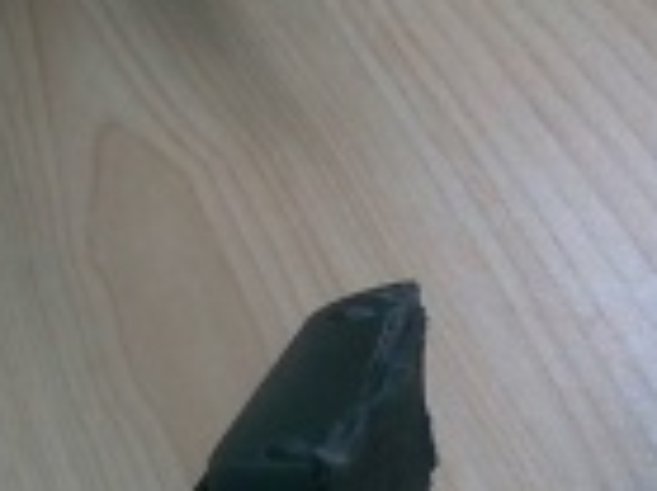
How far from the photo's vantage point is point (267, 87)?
221mm

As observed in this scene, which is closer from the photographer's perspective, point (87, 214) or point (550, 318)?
point (550, 318)

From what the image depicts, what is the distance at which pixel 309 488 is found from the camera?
72 millimetres

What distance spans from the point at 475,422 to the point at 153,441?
55 millimetres

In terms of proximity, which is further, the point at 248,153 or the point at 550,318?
the point at 248,153

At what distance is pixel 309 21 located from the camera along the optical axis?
0.751 feet

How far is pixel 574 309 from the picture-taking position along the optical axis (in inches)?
6.75

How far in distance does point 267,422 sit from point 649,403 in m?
0.10

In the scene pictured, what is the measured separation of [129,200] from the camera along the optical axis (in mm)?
215

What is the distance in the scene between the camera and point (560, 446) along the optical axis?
0.16 m

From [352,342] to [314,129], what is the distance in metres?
0.12

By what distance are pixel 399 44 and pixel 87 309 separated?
0.08 m

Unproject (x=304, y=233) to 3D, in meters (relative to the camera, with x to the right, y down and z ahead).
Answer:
(-0.003, -0.002, 0.198)

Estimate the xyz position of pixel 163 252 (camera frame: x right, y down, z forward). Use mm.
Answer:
(-29, 2, 205)

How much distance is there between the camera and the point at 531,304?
17.5 centimetres

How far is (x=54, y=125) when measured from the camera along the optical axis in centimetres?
23.3

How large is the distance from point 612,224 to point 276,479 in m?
0.12

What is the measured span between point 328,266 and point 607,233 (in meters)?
0.05

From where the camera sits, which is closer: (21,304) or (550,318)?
(550,318)

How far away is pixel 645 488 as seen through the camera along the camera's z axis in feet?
0.49

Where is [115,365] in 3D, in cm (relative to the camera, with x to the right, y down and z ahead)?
(-3.6, 2.2, 19.4)
